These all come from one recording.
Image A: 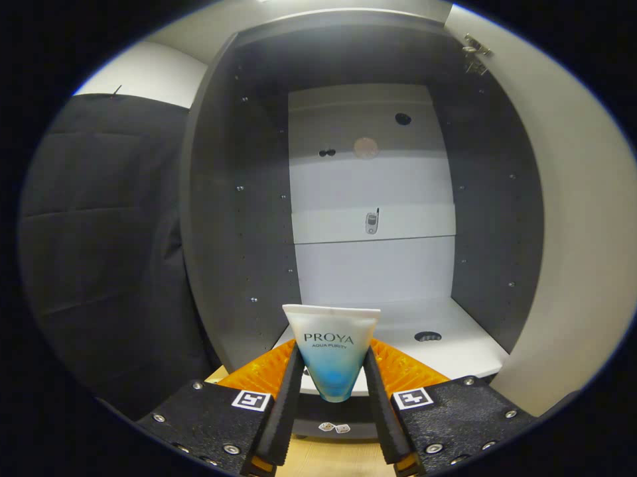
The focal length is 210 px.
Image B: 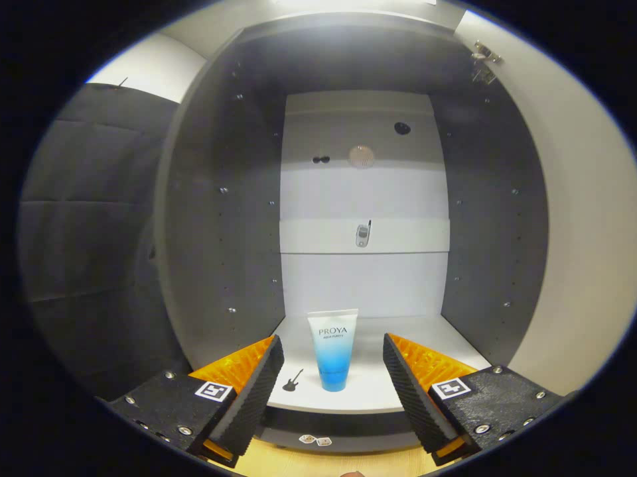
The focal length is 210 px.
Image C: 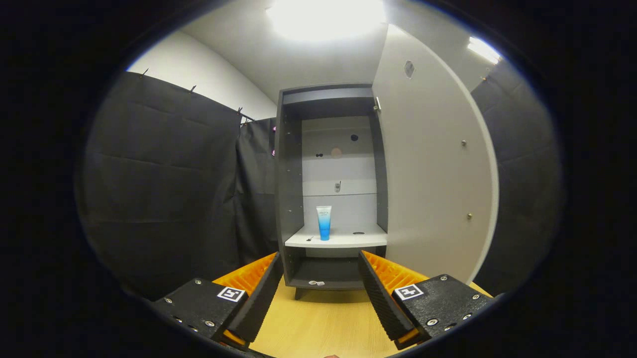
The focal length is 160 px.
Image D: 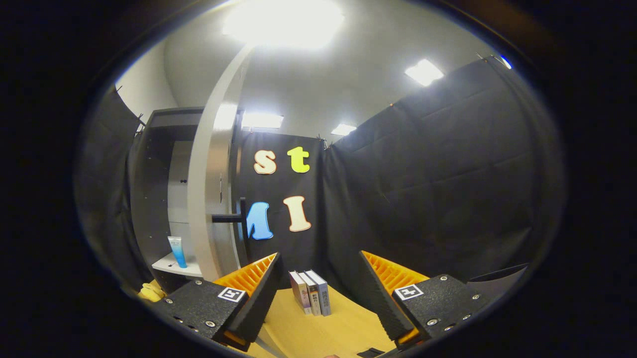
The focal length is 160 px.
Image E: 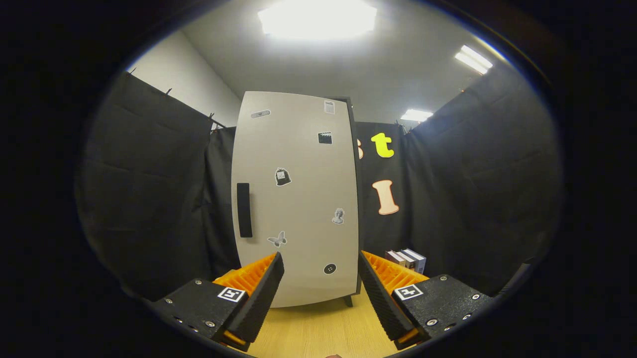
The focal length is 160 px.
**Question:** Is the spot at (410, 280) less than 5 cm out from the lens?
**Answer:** No

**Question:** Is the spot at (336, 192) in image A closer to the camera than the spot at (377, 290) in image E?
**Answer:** No

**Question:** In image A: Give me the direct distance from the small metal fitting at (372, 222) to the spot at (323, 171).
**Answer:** 20.6 cm

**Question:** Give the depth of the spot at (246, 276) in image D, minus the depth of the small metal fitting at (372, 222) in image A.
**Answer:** -46.8 cm

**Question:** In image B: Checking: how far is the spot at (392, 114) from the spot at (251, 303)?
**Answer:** 66.7 cm

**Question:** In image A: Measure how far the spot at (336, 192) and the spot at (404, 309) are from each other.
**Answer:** 41.0 cm

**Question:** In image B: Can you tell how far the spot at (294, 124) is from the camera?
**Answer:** 54.1 cm

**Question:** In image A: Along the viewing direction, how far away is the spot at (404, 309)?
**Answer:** 51.5 cm

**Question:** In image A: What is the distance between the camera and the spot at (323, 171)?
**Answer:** 55.9 cm

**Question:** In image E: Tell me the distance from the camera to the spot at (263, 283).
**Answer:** 8.2 cm

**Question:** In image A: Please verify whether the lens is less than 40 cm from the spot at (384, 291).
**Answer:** No

